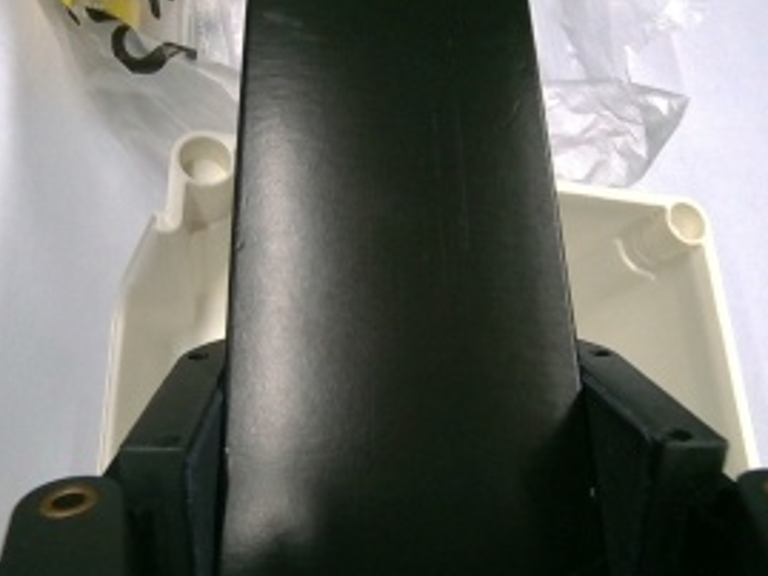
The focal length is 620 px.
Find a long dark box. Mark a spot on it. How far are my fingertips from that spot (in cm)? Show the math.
Where the fingertips would meet: at (390, 375), depth ≈ 11.2 cm
Long dark box: at (412, 543), depth ≈ 7.9 cm
Forward = object depth - fingertip depth = 7.9 - 11.2 = -3.3 cm
Right of the fingertips ≈ 0.0 cm
Down from the fingertips ≈ 2.0 cm
Straight-line distance = √(forward² + right² + down²) = √((-3.3)² + 0.0² + 2.0²) = 3.9 cm
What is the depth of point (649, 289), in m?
0.25
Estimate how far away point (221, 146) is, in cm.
18.9
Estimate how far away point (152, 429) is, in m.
0.07
